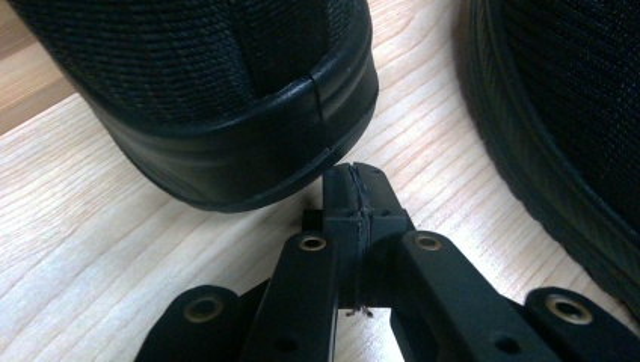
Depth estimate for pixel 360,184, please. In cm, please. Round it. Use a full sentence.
The distance from the camera to pixel 360,184 is 9 centimetres.
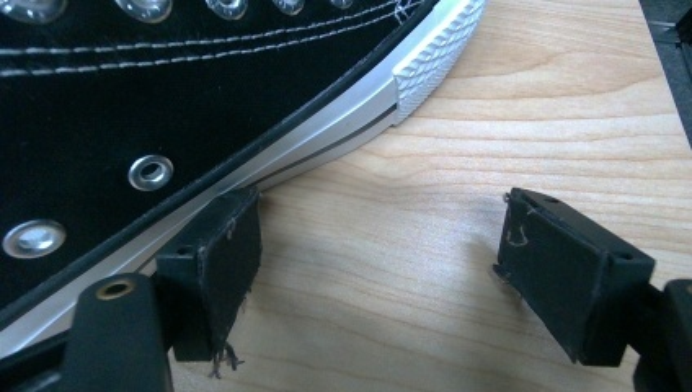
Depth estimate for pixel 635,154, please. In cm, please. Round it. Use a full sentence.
The distance from the camera to pixel 635,154 is 12 centimetres.
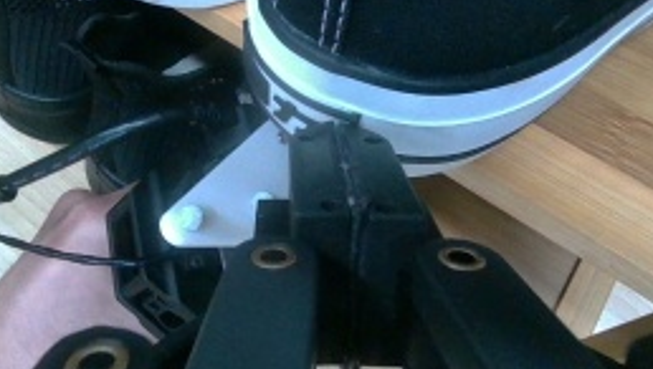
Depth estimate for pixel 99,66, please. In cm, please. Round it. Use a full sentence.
The distance from the camera to pixel 99,66 is 20 centimetres.
